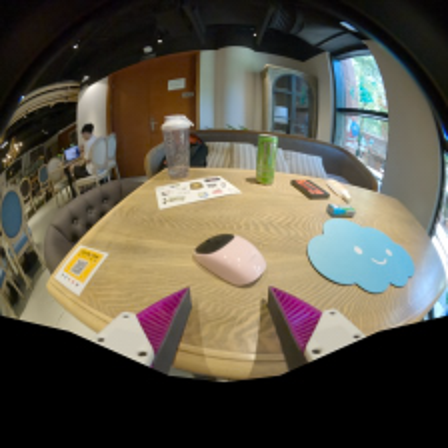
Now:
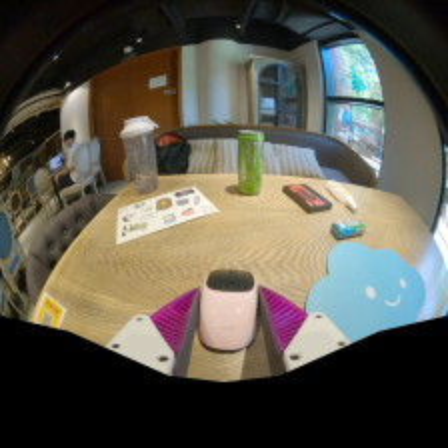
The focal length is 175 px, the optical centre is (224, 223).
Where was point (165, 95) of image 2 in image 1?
[183, 97]
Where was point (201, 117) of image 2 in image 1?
[216, 121]
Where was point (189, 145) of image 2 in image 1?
[206, 146]
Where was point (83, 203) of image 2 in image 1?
[109, 187]
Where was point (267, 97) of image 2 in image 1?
[280, 105]
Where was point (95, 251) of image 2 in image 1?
[138, 213]
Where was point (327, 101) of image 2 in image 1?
[336, 112]
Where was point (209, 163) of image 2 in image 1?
[225, 163]
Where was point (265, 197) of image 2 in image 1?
[276, 186]
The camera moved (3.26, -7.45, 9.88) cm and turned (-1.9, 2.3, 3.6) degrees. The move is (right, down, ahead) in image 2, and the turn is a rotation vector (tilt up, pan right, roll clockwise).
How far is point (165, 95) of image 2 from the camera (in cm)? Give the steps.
In image 1: (183, 97)
Lens distortion: too large to triangulate
Depth by eye ~ 221.0 cm
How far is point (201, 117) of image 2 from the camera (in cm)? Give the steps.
In image 1: (216, 121)
Lens distortion: too large to triangulate
Depth by eye ~ 237.7 cm
